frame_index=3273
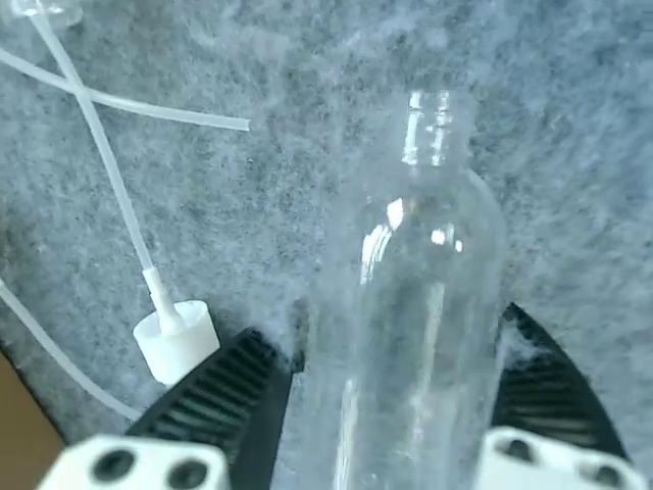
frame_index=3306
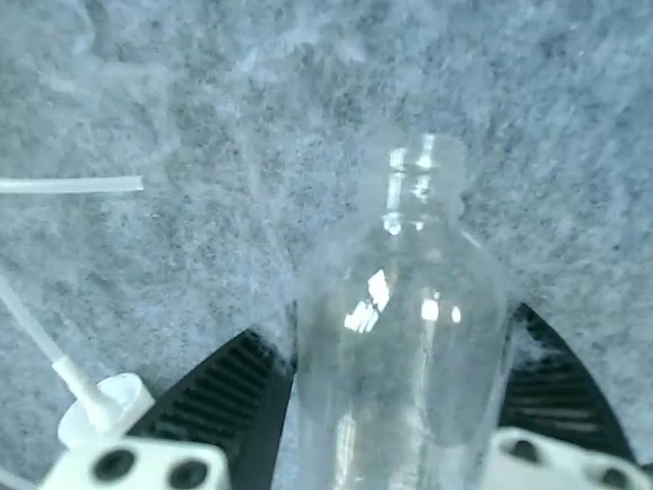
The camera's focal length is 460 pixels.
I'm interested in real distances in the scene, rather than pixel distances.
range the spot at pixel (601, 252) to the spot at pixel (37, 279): 140 mm
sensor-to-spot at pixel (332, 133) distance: 100 mm
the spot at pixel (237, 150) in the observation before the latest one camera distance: 133 mm
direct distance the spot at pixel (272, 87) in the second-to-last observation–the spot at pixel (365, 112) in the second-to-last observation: 26 mm
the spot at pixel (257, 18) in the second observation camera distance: 91 mm
